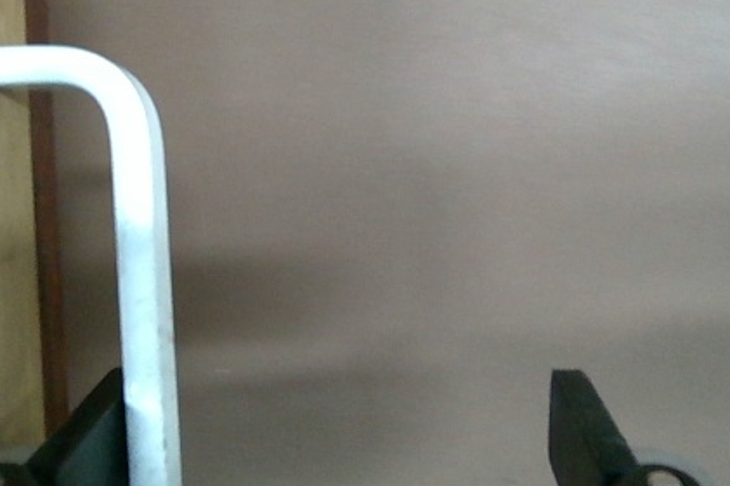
how far r the fingers from the handle at (139, 301)
a. 6.2 cm
b. 13.8 cm
c. 9.2 cm
a

